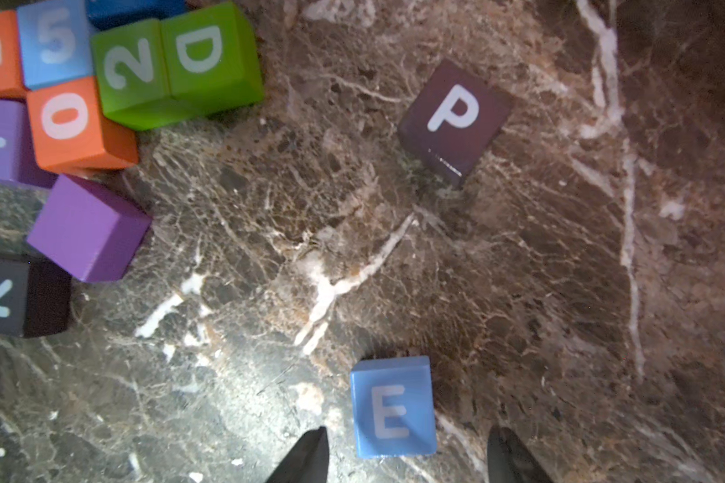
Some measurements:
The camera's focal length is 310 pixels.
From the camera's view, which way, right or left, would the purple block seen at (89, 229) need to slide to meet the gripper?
right
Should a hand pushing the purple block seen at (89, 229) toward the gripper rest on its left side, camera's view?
yes
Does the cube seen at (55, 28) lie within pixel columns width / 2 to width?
no
